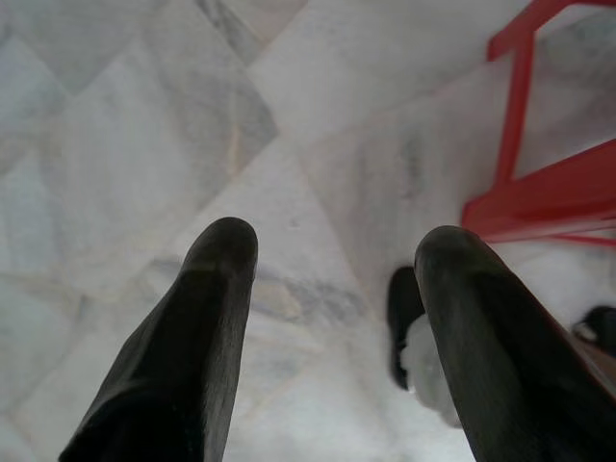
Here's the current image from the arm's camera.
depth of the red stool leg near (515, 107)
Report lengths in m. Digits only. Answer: 0.525
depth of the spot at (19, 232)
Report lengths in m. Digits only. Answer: 0.794
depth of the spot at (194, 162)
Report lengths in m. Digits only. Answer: 0.706
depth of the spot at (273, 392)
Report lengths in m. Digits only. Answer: 0.686
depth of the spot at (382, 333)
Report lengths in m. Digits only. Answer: 0.659
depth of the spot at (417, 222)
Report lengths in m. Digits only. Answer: 0.653
